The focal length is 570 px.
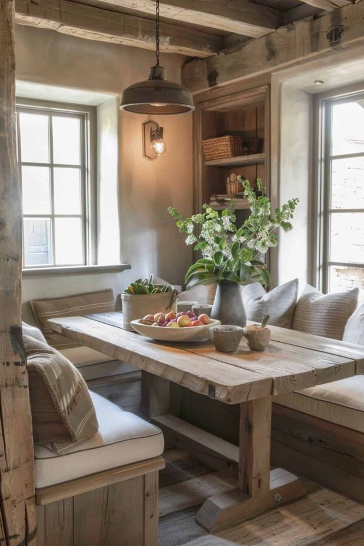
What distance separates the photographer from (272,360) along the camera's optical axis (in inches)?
91.5

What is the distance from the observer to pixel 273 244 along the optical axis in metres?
2.74

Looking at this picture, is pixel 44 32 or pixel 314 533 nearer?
pixel 314 533

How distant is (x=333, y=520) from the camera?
7.91ft

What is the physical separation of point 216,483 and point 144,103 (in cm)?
189

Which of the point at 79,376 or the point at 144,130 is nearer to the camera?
the point at 79,376

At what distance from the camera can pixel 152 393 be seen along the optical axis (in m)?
3.49

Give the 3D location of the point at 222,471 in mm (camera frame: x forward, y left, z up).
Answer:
(2799, -201, -984)

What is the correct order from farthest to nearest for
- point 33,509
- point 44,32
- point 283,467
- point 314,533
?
1. point 44,32
2. point 283,467
3. point 314,533
4. point 33,509

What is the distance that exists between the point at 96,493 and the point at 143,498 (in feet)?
0.63

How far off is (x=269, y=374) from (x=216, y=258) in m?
0.84

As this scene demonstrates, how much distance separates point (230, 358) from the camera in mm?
2377

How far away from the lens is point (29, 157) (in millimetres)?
4172

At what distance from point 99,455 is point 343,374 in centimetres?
101

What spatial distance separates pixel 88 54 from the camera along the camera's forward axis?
4057mm

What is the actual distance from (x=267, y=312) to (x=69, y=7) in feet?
7.71

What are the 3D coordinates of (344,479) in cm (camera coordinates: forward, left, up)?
(262, -76, -96)

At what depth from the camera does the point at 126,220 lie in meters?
4.32

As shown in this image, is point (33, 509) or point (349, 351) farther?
point (349, 351)

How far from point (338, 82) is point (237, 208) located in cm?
115

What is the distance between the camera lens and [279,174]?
13.0 ft

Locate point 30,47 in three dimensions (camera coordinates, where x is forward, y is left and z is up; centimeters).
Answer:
(381, 101, 150)

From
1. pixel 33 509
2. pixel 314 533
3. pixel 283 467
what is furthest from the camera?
pixel 283 467
